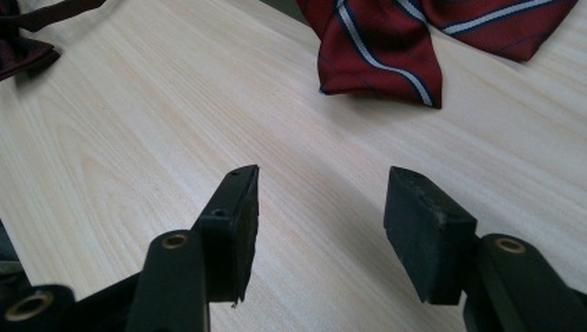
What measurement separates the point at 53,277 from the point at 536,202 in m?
0.26

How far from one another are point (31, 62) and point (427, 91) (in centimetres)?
28.1

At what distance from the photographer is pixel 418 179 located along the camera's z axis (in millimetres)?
89

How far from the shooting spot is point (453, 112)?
0.15 metres

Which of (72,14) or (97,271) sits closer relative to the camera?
(97,271)

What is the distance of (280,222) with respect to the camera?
0.501ft

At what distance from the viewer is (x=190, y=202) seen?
16.9 cm

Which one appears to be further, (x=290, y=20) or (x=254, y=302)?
(x=290, y=20)

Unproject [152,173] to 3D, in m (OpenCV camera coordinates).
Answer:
(-0.085, 0.005, 0.182)

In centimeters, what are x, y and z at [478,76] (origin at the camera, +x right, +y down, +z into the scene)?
(9.2, -4.4, 14.8)

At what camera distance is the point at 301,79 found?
0.574 feet

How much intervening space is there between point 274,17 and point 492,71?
13.0cm

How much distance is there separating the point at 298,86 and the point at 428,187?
0.11 m

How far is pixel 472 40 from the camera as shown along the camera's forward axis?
15.2 centimetres

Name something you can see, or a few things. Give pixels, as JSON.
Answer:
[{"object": "red striped bow tie", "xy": [386, 42]}]

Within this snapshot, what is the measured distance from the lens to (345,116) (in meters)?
0.16

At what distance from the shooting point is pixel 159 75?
206 millimetres

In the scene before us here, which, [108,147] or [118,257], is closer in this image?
[118,257]
